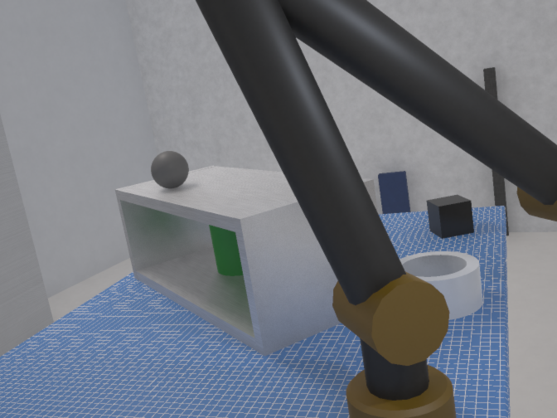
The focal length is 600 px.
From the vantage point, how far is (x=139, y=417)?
57.7 centimetres

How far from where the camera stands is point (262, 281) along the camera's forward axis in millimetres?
652

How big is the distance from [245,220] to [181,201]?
0.585 feet

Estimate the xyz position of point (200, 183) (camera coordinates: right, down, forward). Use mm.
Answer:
(-119, -38, 909)

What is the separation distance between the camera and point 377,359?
473 mm

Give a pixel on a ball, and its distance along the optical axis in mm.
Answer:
[169, 169], 874 mm

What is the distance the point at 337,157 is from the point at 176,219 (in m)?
0.657

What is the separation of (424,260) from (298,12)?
43.3 cm

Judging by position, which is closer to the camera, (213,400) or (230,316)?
(213,400)

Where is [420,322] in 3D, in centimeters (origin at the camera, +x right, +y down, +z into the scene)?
(10.6, 8.5, 45.4)

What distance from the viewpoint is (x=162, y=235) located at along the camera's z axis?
3.383 ft

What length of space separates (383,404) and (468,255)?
314 mm

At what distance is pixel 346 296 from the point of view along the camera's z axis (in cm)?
47.3

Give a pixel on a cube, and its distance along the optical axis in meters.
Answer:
[450, 216], 0.965 meters

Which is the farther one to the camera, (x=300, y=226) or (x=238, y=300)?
(x=238, y=300)

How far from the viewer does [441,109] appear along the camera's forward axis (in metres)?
0.480

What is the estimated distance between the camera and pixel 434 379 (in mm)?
497

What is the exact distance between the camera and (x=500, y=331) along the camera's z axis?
25.03 inches

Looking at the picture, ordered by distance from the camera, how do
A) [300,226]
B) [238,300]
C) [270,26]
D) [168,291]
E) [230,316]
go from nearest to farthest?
[270,26] → [300,226] → [230,316] → [238,300] → [168,291]
